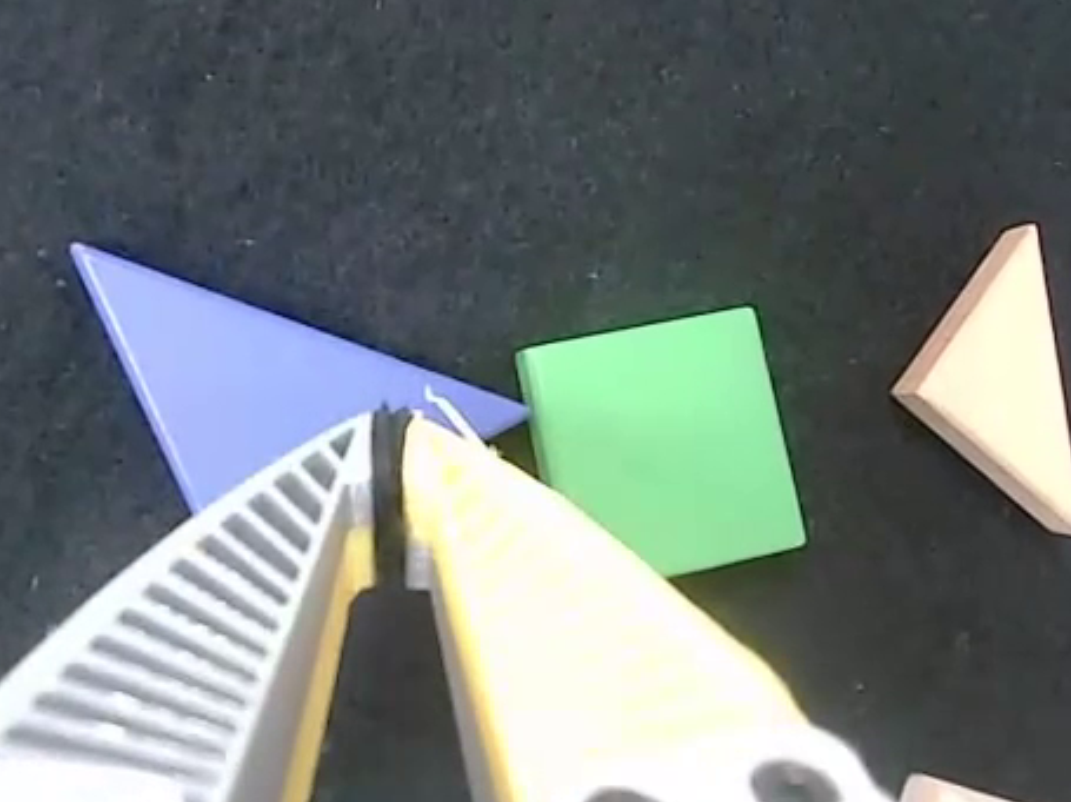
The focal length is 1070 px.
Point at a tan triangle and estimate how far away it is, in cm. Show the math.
Position in the image: (1001, 379)
Edge pixels: (899, 404), (1060, 378)
Apparent size = sqrt((1060 - 899)^2 + (404 - 378)^2) = 163 px
Physical size ≈ 2.5 cm
Depth = focal length * physical size / apparent size = 1070 * 2.5 / 163 = 16.4 cm
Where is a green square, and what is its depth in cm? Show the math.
Position in the image: (660, 433)
Edge pixels: (633, 328), (688, 573)
Apparent size = sqrt((688 - 633)^2 + (573 - 328)^2) = 251 px
Physical size ≈ 3.5 cm
Depth = focal length * physical size / apparent size = 1070 * 3.5 / 251 = 14.9 cm
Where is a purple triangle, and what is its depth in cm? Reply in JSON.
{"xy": [224, 372], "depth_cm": 14.2}
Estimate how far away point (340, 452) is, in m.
0.125
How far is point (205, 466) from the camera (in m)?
0.139
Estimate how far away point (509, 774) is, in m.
0.080
